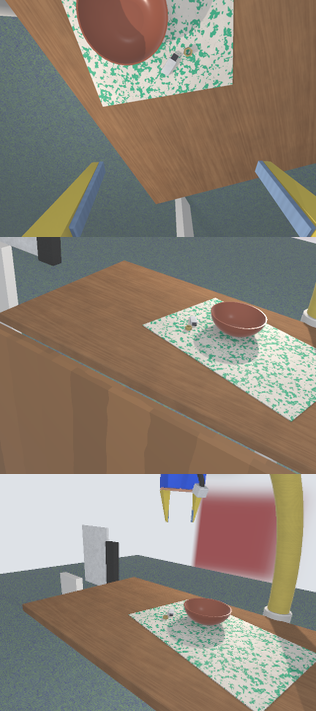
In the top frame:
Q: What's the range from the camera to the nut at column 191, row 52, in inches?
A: 13.2 in
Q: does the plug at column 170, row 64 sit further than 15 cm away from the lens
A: yes
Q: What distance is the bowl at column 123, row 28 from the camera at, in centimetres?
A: 32.5 cm
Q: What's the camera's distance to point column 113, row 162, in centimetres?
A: 173.6 cm
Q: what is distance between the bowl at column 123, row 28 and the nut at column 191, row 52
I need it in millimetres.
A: 139 mm
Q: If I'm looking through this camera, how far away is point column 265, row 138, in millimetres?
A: 438 mm
